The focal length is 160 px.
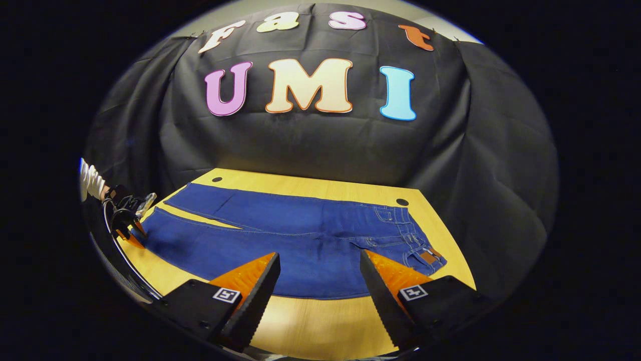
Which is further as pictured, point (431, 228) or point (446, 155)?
point (446, 155)

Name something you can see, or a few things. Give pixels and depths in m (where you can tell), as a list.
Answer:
- white sleeve [90, 180]
- jeans [300, 235]: 0.399 m

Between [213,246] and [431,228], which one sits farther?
[431,228]

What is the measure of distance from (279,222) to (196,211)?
32.3cm

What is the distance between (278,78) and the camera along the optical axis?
59.6 centimetres

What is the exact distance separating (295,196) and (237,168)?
46.7cm

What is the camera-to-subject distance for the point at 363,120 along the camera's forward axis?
66.0cm

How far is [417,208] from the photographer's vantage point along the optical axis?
551 millimetres

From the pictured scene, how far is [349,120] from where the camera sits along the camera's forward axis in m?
0.666

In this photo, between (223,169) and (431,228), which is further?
(223,169)

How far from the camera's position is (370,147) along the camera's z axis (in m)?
0.708

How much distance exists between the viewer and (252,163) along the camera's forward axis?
80.2 cm

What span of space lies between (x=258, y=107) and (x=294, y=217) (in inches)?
23.94

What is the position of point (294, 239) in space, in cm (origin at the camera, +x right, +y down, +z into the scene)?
(-6.2, 15.6, 38.3)

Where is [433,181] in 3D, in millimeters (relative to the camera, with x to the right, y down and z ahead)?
(635, -21, 740)

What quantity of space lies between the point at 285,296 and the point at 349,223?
0.954 feet

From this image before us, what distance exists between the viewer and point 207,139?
74.3cm

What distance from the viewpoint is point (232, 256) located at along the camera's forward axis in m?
0.304
